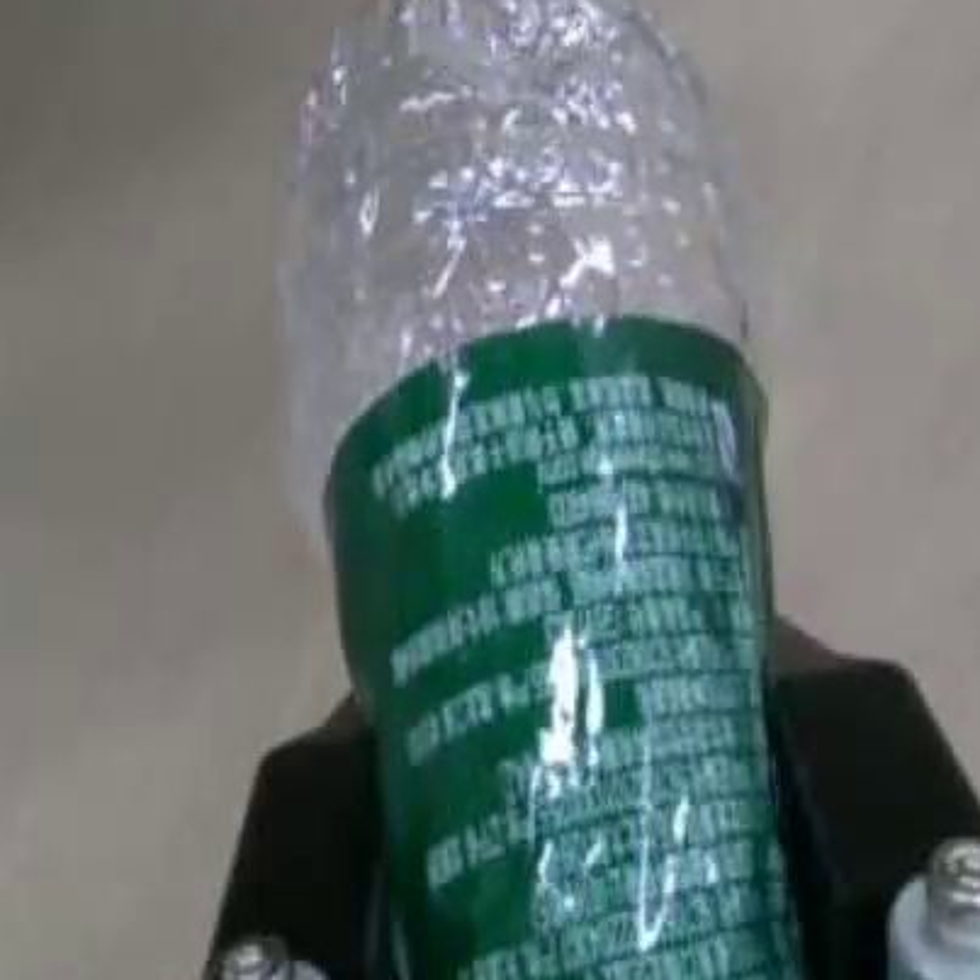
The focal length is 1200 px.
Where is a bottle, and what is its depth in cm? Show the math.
Location: (519, 327)
Opposite edges: (353, 684), (763, 637)
Apparent size = √((763 − 353)² + (684 − 637)²) = 413 px
Physical size ≈ 3.6 cm
Depth = focal length × physical size / apparent size = 1200 × 3.6 / 413 = 10.5 cm
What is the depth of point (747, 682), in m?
0.10
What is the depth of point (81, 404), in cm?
35.5
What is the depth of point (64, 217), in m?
0.39
